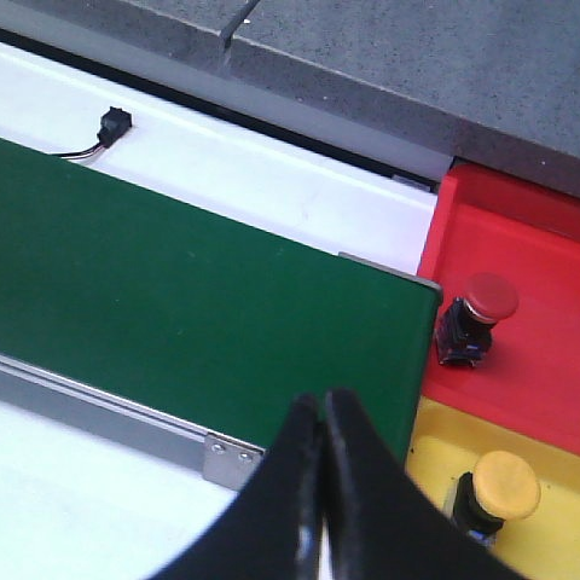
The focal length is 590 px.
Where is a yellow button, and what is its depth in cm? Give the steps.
Pixel: (506, 486)
Endpoints: (506, 452), (506, 520)
Size in pixels = 520 − 452 = 68 px
True size ≈ 3.6 cm
Distance = focal length × true size / size in pixels = 590 × 3.6 / 68 = 31.2 cm
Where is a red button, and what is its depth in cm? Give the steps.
Pixel: (489, 295)
Endpoints: (465, 290), (517, 303)
Size in pixels = √((517 − 465)² + (303 − 290)²) = 54 px
True size ≈ 3.6 cm
Distance = focal length × true size / size in pixels = 590 × 3.6 / 54 = 39.3 cm
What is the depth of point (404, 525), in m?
0.071
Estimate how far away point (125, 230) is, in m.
0.399
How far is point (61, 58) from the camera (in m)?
0.593
